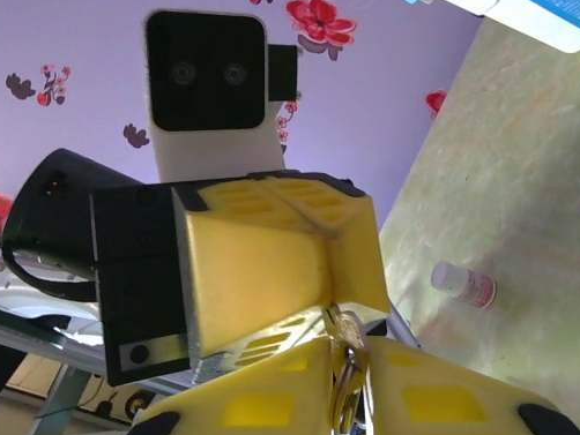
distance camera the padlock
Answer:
8.6 centimetres
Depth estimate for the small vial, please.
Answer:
39.2 centimetres
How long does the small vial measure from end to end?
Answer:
5.6 centimetres
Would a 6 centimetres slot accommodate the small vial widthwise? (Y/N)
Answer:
Y
